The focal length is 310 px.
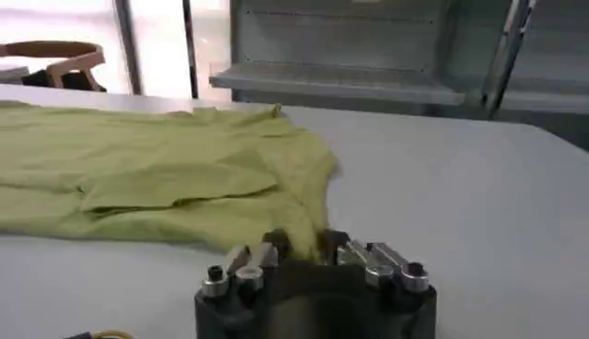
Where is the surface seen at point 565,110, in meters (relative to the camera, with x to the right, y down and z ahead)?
(0.913, -0.223, 1.029)

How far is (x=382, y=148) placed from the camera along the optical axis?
0.410 meters

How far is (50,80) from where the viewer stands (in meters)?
1.300

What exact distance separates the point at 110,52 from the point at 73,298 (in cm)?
200.8

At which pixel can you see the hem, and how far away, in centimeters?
(299,226), 24.3 centimeters

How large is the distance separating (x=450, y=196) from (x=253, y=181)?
0.199 meters

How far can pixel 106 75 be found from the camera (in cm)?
182.4

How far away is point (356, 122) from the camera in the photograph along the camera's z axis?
0.506 metres

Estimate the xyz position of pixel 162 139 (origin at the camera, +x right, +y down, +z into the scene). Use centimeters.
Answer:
(-17.8, -4.7, 39.8)

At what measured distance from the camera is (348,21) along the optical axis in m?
1.308

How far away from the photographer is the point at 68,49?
5.515ft

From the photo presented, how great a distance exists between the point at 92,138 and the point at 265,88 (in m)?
0.765

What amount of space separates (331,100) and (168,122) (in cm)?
107.4

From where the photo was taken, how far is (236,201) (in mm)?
269

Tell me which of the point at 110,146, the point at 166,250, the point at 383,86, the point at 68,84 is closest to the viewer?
the point at 166,250

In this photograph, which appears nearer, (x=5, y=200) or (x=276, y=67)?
(x=5, y=200)

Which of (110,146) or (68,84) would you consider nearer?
(110,146)

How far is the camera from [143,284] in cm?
19.2
